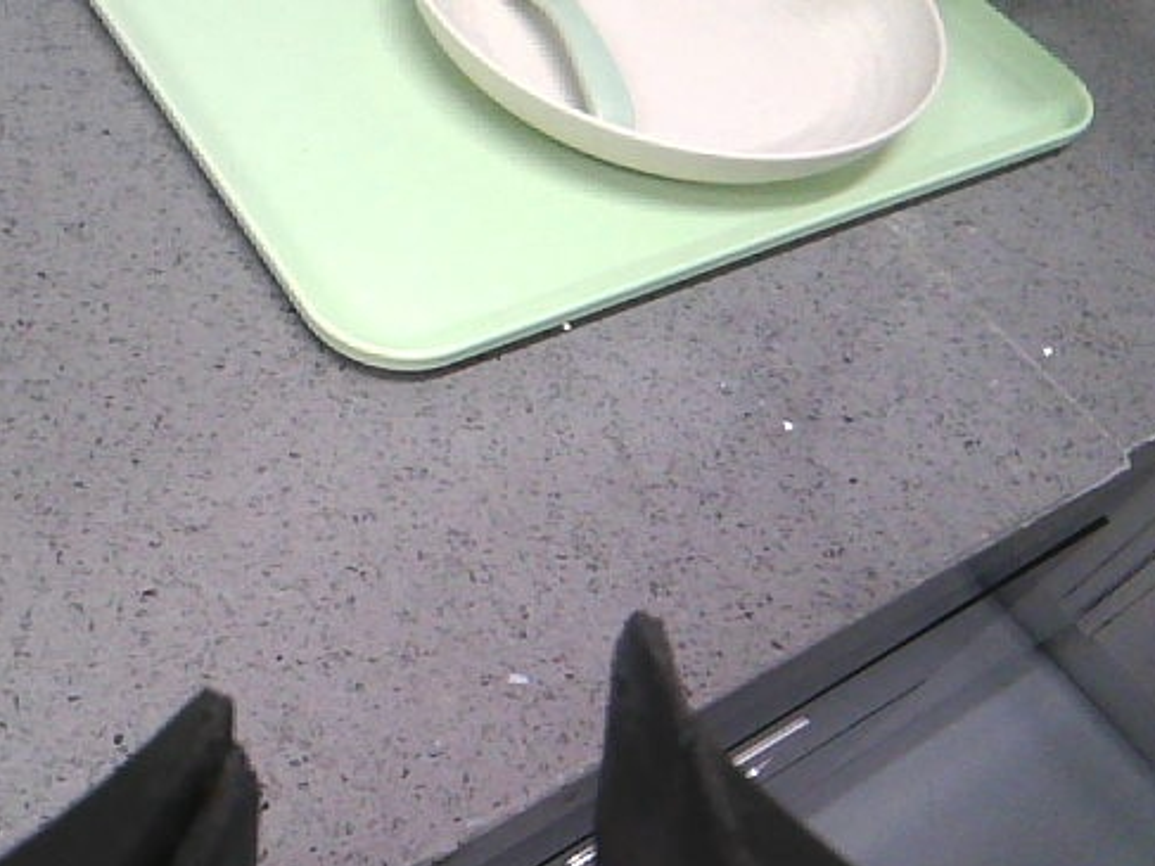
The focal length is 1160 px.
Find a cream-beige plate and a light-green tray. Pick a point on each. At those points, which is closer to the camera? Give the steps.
Cream-beige plate: pixel (748, 88), depth ≈ 47.9 cm
Light-green tray: pixel (432, 236), depth ≈ 40.1 cm
Comparison: 40.1 < 47.9
Closer to the camera: light-green tray
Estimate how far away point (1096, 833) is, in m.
1.09
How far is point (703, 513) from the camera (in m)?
0.36
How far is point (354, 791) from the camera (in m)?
0.29
